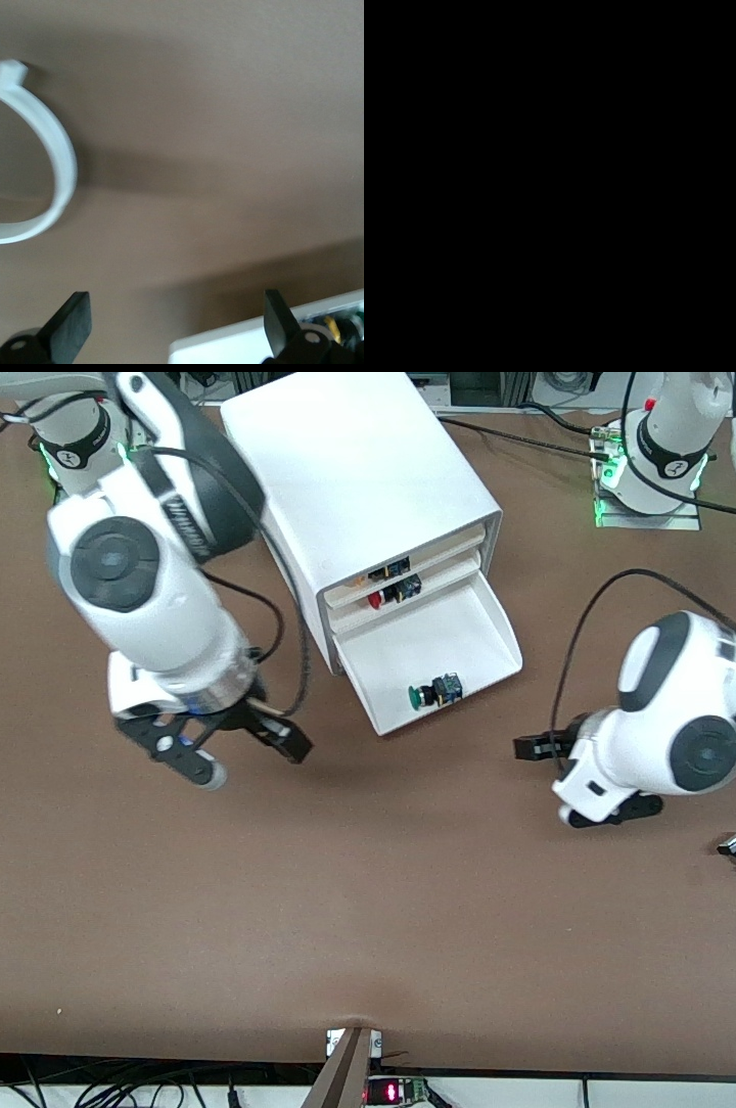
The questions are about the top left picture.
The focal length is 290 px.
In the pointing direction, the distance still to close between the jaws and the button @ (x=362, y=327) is 13.3 cm.
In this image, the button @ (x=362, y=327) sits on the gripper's right.
